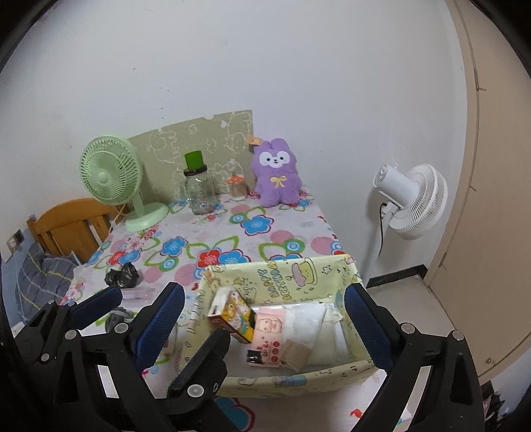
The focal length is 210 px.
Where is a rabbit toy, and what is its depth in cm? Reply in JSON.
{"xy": [277, 173], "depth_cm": 57.6}
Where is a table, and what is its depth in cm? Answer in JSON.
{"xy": [265, 239], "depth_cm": 46.9}
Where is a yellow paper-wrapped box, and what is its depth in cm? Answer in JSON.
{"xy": [282, 272], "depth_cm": 26.5}
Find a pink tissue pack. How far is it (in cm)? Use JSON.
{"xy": [267, 336], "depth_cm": 25.0}
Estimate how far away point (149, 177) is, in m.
0.671
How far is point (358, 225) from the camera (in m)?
0.845
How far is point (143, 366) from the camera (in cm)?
5.9
